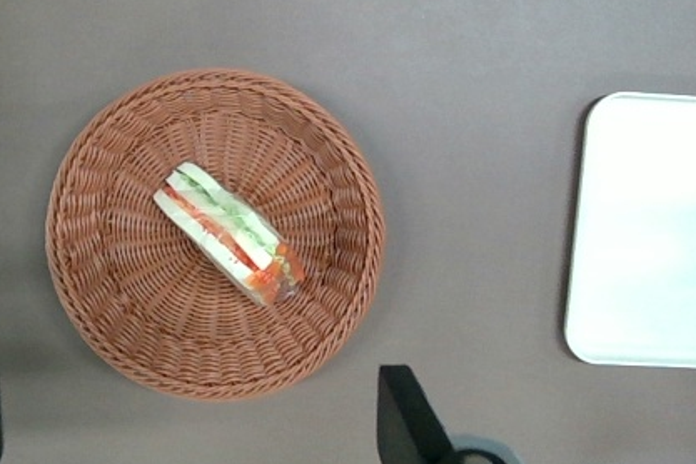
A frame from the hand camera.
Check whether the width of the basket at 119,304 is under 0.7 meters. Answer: Yes.
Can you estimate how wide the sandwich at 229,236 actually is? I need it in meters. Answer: 0.050 meters.
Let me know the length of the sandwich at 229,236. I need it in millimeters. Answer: 146 millimeters.
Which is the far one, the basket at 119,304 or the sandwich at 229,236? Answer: The basket.
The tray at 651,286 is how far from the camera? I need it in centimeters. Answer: 63.3 centimeters.
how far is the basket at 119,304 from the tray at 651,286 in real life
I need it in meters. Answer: 0.517 meters.
